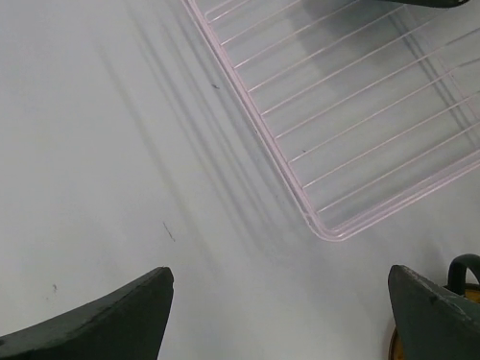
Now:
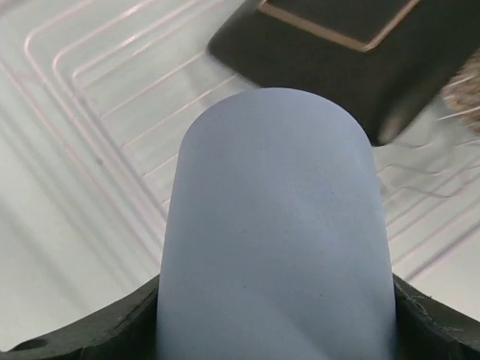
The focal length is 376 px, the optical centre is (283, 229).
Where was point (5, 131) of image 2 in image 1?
[150, 58]
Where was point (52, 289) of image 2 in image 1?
[160, 185]
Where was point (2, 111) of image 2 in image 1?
[151, 44]
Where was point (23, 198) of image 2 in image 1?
[153, 109]
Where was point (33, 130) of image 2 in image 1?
[169, 58]
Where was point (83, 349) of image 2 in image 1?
on the gripper
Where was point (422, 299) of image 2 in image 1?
on the gripper
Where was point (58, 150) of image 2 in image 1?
[184, 74]
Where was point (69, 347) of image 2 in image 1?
on the gripper
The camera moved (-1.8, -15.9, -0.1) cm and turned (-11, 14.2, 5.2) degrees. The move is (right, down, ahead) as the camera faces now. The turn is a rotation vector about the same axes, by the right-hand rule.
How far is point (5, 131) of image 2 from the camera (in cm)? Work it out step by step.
In image 1: (150, 58)
Lens distortion: small
With the camera's turn undone = (150, 58) rotated by (11, -14.2, -5.2) degrees = (-19, -53)
Parallax in y = -53 - 131 = -184 px
Pixels from centre = -53 - 229 = -282 px
Depth = (focal length × move down - pixels from centre × move ahead) / parallax = (376 × (-15.9) - (-282) × (-0.1)) / (-184) = (-5978.4 - 28.2) / (-184) = -6006.6 / (-184) = 32.6 cm
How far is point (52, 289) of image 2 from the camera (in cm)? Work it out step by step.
In image 1: (160, 185)
Lens distortion: small
With the camera's turn undone = (160, 185) rotated by (11, -14.2, -5.2) degrees = (29, 116)
Parallax in y = 116 - 289 = -173 px
Pixels from centre = 116 - 229 = -113 px
Depth = (focal length × move down - pixels from centre × move ahead) / parallax = (376 × (-15.9) - (-113) × (-0.1)) / (-173) = (-5978.4 - 11.3) / (-173) = -5989.7 / (-173) = 34.6 cm
